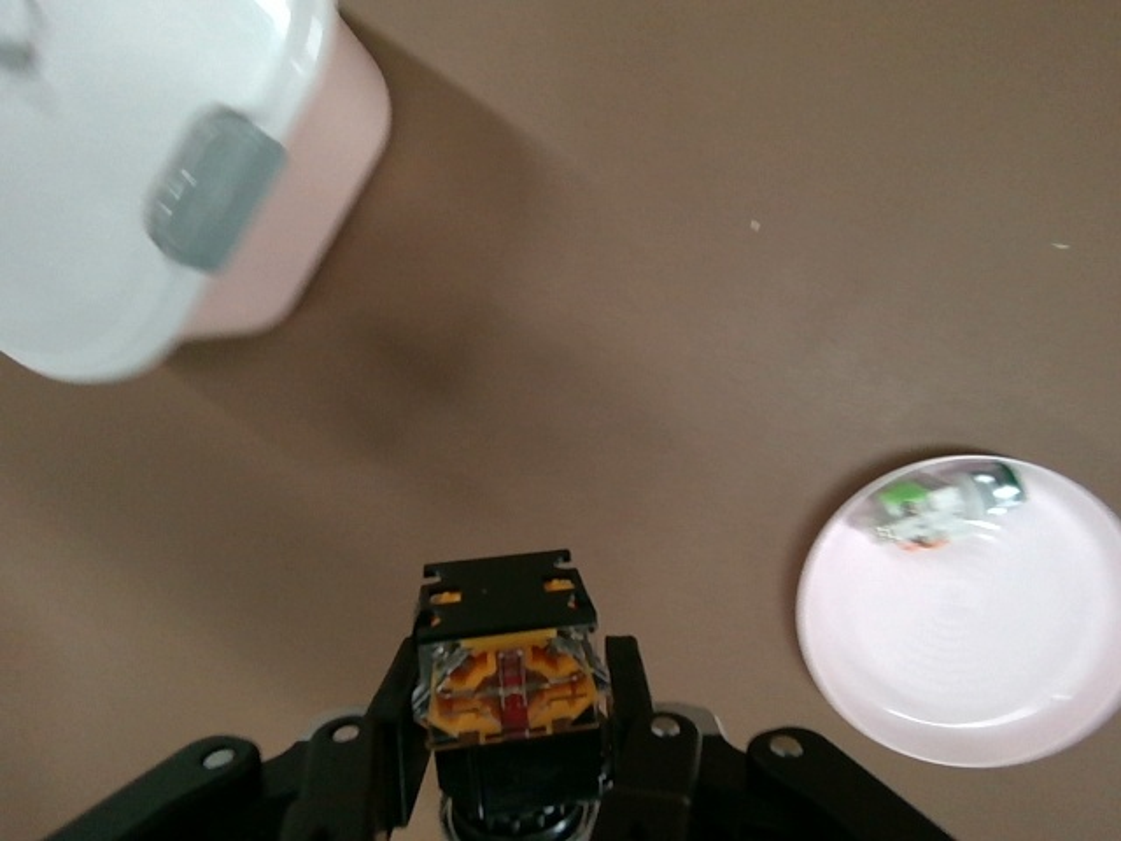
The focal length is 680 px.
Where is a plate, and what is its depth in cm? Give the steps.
Location: (967, 652)
Edge pixels: (958, 456), (958, 764)
Span in pixels = 764 - 456 = 308 px
Physical span ≈ 18.4 cm
Distance from the camera = focal length × physical span / span in pixels = 680 × 18.4 / 308 = 40.6 cm
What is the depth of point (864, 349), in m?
0.40
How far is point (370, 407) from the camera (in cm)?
44.1
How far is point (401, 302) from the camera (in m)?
0.43
